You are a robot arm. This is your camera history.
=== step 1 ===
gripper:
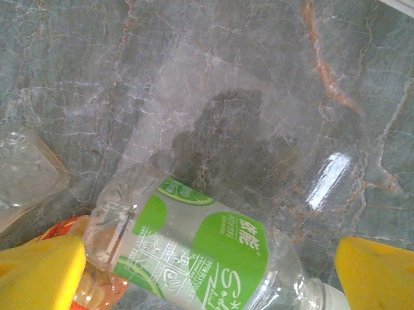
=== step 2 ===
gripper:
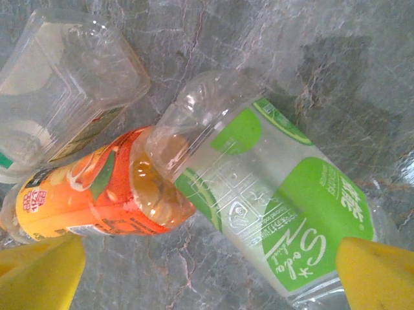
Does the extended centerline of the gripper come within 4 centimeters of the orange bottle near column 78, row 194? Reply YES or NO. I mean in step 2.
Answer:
NO.
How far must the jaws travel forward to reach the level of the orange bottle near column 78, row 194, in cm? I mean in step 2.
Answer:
Approx. 5.2 centimeters.
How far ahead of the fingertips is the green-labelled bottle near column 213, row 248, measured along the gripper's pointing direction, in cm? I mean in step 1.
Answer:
Approx. 2.6 centimeters.
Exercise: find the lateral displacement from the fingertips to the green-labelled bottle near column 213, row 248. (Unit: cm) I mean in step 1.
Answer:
Right by 0.2 centimeters.
